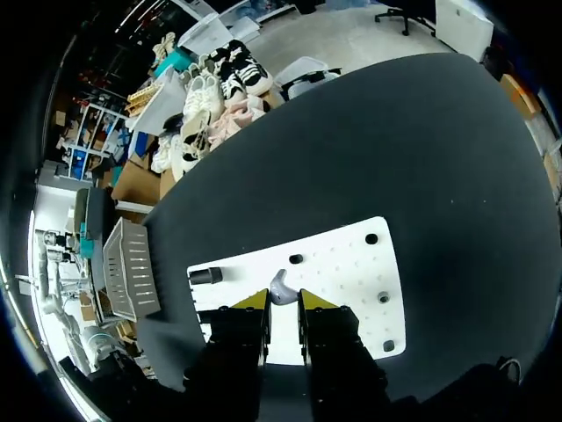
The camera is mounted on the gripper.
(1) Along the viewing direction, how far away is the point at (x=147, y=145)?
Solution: Around 141.8 cm.
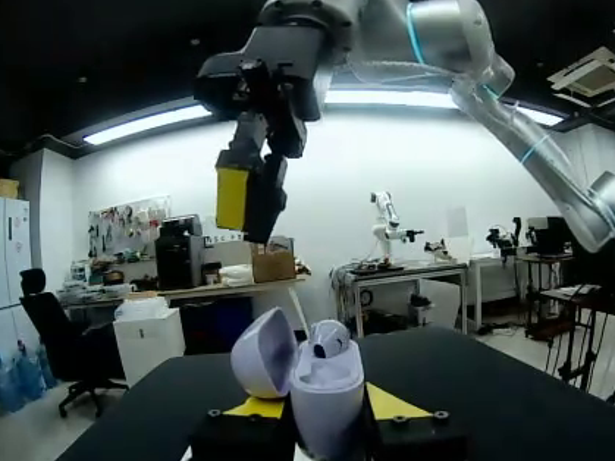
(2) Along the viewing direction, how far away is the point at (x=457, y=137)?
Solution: Around 329.9 cm.
